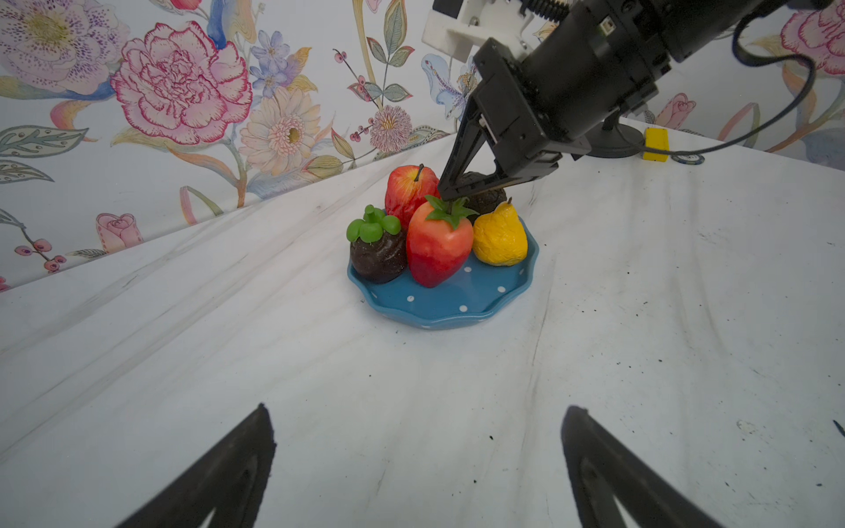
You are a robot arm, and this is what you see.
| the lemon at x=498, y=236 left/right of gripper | right |
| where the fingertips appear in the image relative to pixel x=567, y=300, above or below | below |
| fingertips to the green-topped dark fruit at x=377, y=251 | 18.3 cm |
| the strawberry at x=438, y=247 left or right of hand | right |
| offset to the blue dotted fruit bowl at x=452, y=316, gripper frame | right: 2.8 cm, down: 6.5 cm and forward: 13.8 cm |
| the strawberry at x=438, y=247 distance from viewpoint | 25.3 cm |
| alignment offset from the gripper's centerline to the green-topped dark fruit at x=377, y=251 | left: 3.7 cm and down: 2.8 cm |
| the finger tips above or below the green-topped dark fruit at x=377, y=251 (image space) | below |
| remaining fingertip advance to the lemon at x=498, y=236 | 18.8 cm |
